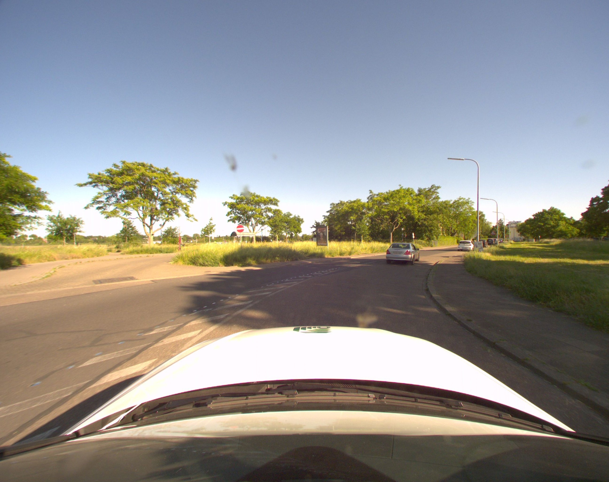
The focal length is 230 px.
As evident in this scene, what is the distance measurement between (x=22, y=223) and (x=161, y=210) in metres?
23.1

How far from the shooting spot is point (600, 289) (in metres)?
4.78

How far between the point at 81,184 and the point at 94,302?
30.4m

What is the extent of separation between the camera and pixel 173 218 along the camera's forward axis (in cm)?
3143

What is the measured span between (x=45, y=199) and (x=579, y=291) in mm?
20024

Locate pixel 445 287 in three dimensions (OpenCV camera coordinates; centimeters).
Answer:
(434, 149, 724)

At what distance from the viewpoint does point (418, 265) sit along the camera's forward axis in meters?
14.5

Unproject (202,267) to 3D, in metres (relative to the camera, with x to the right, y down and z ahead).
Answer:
(-6.57, 1.72, 14.03)

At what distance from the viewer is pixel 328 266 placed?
47.0ft

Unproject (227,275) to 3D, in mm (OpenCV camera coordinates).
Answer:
(-3746, 1638, 10531)

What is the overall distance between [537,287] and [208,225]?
1554 inches

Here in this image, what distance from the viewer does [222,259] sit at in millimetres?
15086

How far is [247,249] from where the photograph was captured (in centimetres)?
1756

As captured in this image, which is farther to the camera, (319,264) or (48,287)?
(319,264)

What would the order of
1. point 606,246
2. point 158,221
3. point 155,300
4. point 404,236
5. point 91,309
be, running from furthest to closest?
point 404,236 > point 158,221 > point 606,246 > point 155,300 > point 91,309

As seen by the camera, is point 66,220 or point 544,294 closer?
point 544,294

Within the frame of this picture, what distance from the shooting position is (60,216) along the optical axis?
182ft

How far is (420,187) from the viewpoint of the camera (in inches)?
1819

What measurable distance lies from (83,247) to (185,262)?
57.8 feet

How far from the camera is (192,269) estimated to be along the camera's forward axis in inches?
523

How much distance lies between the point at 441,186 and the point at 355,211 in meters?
21.3

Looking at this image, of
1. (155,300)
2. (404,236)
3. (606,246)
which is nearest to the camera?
(155,300)

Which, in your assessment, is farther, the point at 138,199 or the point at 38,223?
the point at 138,199
